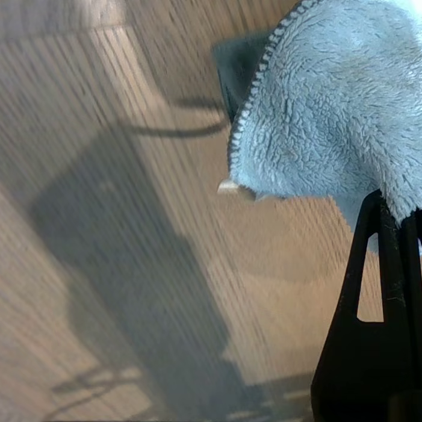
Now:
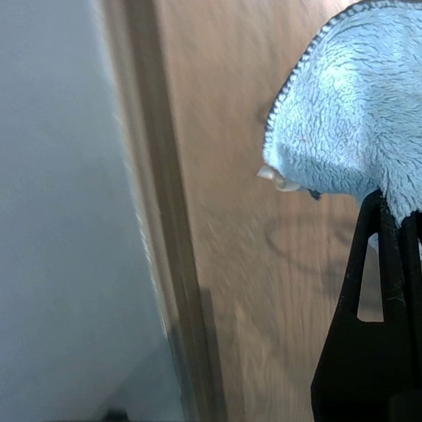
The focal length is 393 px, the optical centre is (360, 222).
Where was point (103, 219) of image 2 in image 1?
out of view
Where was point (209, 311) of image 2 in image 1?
out of view
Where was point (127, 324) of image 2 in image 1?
out of view
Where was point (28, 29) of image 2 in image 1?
out of view
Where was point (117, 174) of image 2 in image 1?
out of view
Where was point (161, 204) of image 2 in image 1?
out of view
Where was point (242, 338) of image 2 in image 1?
out of view
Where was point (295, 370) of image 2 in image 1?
out of view
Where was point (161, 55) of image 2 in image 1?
out of view
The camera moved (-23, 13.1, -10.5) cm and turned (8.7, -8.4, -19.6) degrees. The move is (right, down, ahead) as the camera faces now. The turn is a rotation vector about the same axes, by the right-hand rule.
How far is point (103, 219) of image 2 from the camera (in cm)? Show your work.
Match in image 1: out of view, so can't triangulate
Estimated depth ≈ 38.6 cm
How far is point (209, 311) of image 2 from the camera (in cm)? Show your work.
Match in image 1: out of view, so can't triangulate
Estimated depth ≈ 62.4 cm
